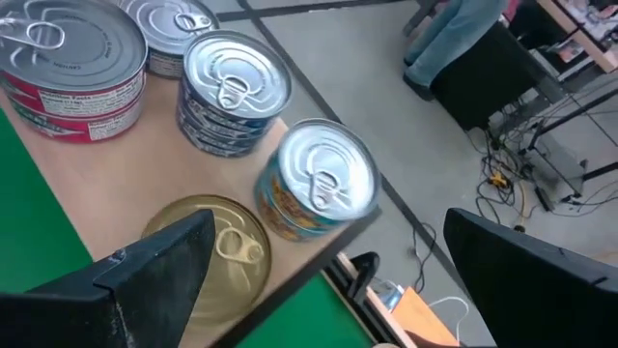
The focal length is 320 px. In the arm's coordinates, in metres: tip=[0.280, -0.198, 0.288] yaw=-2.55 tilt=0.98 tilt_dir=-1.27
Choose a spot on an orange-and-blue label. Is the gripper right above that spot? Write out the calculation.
Orange-and-blue label: pixel (287, 205)
Where the gripper would land: (251, 293)
Error right in the picture ≈ 0.016 m
Error up in the picture ≈ 0.059 m
Picture right, in the arm's axes = (cos(yaw), sin(yaw)) = (cos(-2.55), sin(-2.55)) = (-0.830, -0.558)
Picture up, in the arm's axes = (-sin(yaw), cos(yaw)) = (0.558, -0.830)
Move = error right × picture right + error up × picture up = 0.016 × (-0.830, -0.558) + 0.059 × (0.558, -0.830) = (0.020, -0.058) m
Goal = tip + move = (0.280, -0.198) + (0.020, -0.058) = (0.300, -0.256) m
Length of the move = √(0.020² + (-0.058)²) = 0.061 m
Lined up (within 0.02 m)? 0.061 ≥ 0.02, so no
